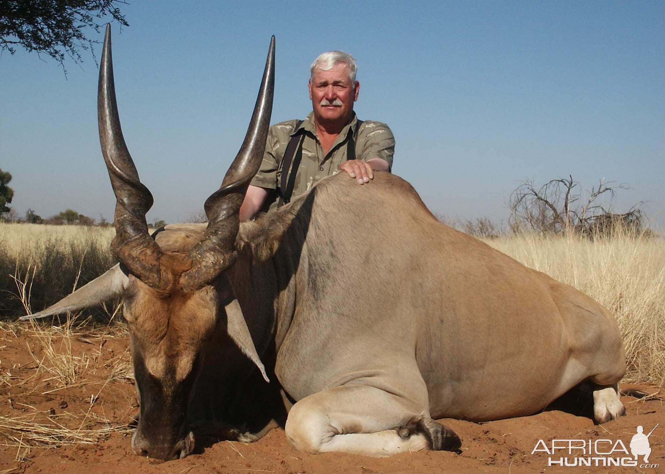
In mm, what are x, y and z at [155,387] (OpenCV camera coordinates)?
(-872, 741, 3102)

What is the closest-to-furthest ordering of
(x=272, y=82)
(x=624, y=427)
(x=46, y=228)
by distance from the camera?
1. (x=272, y=82)
2. (x=624, y=427)
3. (x=46, y=228)

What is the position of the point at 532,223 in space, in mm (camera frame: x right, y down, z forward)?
(4649, -308, 14625)

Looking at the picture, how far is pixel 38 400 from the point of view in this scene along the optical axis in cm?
448

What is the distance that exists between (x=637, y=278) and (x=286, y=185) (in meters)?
4.36

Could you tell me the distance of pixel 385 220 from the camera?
4.38m

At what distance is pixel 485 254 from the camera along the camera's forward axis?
16.0ft

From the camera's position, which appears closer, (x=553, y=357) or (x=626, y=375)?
(x=553, y=357)

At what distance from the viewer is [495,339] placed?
4.54 meters

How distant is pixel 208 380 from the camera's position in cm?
376

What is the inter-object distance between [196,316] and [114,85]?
55.7 inches

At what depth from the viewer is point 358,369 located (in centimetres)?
379

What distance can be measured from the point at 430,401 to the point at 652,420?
5.75ft

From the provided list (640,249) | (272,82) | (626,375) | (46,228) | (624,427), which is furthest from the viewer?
(46,228)

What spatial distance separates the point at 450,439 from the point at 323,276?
4.11ft

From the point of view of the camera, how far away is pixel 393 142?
6.22 metres

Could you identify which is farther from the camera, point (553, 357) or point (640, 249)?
point (640, 249)

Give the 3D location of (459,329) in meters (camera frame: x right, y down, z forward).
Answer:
(0.89, 0.65, 4.39)

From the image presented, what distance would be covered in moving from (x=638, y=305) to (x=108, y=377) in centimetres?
544

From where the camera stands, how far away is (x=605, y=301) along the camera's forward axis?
7.09 meters

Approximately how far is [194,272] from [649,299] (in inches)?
218

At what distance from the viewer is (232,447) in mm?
3615

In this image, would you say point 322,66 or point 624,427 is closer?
point 624,427
